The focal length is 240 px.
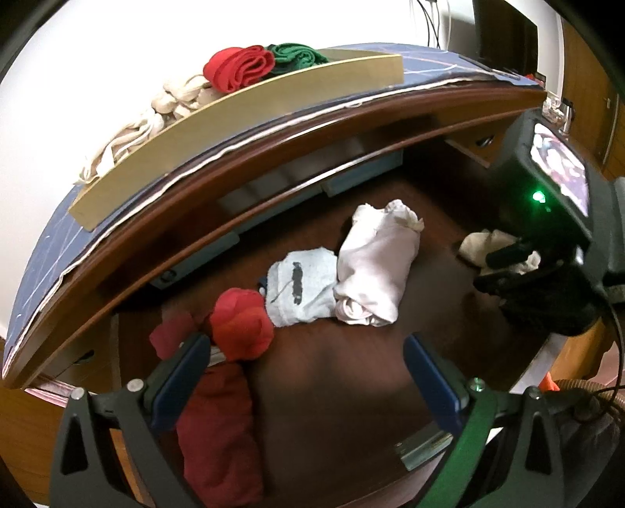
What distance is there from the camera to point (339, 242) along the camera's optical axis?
0.254 metres

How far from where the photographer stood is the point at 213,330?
7.72 inches

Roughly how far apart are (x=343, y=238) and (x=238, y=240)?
128mm

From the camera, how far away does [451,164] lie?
0.724 feet

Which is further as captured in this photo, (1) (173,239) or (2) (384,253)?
(2) (384,253)

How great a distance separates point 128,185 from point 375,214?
23.6 centimetres

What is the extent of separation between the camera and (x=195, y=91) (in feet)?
0.623

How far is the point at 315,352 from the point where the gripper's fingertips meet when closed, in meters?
0.080

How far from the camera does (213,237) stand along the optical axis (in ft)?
0.554

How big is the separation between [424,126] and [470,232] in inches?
5.13

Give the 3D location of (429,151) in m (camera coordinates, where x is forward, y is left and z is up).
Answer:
(0.242, -0.151, 0.141)

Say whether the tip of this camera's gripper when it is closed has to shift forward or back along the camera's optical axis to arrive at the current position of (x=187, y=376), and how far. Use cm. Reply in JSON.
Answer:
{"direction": "back", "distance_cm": 4.7}

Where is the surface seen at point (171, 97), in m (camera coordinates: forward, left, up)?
(0.200, 0.163, 0.202)

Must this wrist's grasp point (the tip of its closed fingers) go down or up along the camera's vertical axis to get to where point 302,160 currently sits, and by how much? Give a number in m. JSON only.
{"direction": "up", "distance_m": 0.105}

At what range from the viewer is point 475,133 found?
23.2 centimetres

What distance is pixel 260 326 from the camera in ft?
0.650

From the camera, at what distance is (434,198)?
0.858 feet

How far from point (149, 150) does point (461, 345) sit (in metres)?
0.289

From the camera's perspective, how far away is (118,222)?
126 mm

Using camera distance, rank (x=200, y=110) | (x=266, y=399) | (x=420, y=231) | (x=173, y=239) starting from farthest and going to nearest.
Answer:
(x=420, y=231)
(x=266, y=399)
(x=173, y=239)
(x=200, y=110)

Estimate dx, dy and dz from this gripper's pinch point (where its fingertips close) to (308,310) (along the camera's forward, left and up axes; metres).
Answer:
(0.072, -0.002, -0.004)

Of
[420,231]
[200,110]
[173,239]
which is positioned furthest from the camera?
[420,231]

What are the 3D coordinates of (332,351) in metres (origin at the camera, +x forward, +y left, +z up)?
(0.196, -0.022, -0.074)

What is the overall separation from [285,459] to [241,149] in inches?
9.26

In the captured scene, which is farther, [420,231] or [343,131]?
[420,231]

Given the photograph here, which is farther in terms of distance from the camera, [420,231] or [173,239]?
[420,231]

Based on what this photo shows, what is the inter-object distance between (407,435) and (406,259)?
6.10 inches
